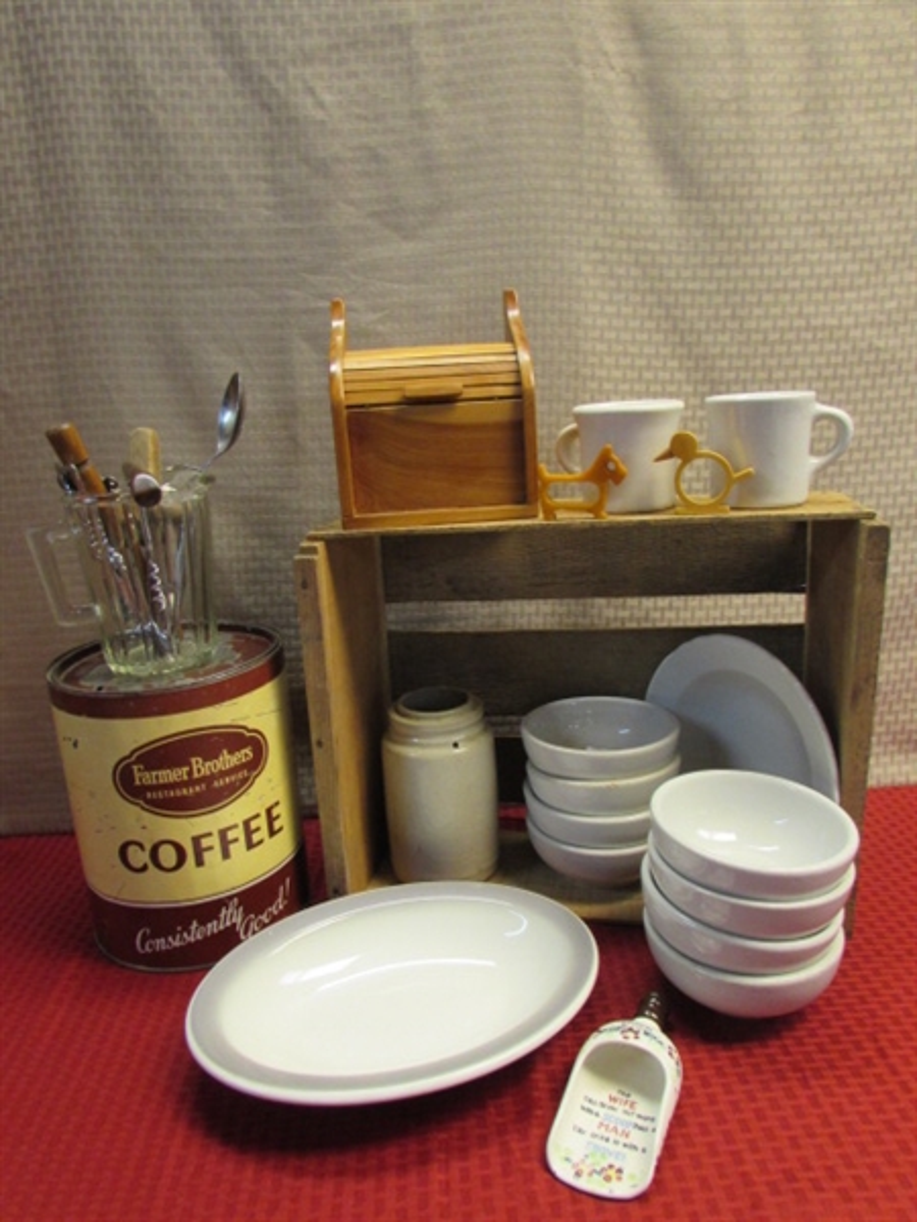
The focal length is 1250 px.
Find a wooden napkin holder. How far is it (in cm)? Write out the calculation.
Pixel: (435, 428)
Opposite edges: (335, 432), (534, 426)
Apparent size = sqrt((534 - 335)^2 + (432 - 426)^2) = 199 px
True size: about 14.0 cm
Depth = focal length * true size / apparent size = 1250 * 14.0 / 199 = 87.9 cm
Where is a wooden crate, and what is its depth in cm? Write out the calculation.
Pixel: (565, 656)
Opposite edges: (308, 693), (883, 579)
Apparent size = sqrt((883 - 308)^2 + (693 - 579)^2) = 586 px
True size: about 47.9 cm
Depth = focal length * true size / apparent size = 1250 * 47.9 / 586 = 102.2 cm
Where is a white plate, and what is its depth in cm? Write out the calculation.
Pixel: (390, 992)
Opposite edges: (186, 1037), (598, 952)
Apparent size = sqrt((598 - 186)^2 + (1037 - 952)^2) = 421 px
True size: about 27.7 cm
Depth = focal length * true size / apparent size = 1250 * 27.7 / 421 = 82.2 cm
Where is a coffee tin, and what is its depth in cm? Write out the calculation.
Pixel: (182, 801)
Opposite edges: (174, 679), (194, 964)
Apparent size = sqrt((194 - 174)^2 + (964 - 679)^2) = 286 px
True size: about 20.2 cm
Depth = focal length * true size / apparent size = 1250 * 20.2 / 286 = 88.3 cm
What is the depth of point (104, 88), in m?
0.98
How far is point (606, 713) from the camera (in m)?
1.02
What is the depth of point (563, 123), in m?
0.98
